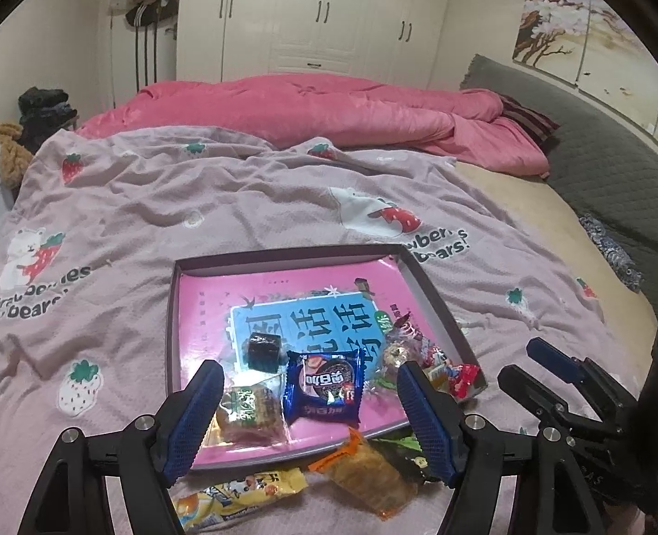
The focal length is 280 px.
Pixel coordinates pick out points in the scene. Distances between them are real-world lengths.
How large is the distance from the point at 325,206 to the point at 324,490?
0.387 metres

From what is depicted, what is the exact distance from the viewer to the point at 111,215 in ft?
1.062

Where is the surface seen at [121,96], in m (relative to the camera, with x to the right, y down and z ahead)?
(-2.155, -1.907, 2.023)

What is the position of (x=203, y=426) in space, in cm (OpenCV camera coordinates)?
(-4.4, 5.5, 8.1)

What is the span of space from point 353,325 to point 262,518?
0.218m

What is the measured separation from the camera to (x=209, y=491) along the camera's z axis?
14.6 cm

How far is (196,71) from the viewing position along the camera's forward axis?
179.6 cm

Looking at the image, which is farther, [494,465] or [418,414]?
[418,414]

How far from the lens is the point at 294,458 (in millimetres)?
175

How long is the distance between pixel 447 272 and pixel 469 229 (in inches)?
5.77

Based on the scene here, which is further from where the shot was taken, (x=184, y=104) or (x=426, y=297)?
(x=184, y=104)

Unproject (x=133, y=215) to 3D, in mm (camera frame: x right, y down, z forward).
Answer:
(-284, -83, 341)

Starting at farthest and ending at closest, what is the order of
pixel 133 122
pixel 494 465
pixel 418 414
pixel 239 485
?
pixel 133 122
pixel 239 485
pixel 418 414
pixel 494 465

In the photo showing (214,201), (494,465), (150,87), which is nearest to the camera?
(494,465)

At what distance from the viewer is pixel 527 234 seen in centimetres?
51.5

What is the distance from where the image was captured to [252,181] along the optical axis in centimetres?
46.2

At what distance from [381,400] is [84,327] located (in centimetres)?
31.9

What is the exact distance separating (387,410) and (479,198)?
1.706 feet

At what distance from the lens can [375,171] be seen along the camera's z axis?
1.852ft

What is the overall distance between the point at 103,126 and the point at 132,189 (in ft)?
1.271

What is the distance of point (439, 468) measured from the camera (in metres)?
0.063

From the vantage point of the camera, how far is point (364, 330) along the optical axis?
309 millimetres

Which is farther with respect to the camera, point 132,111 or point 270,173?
point 132,111
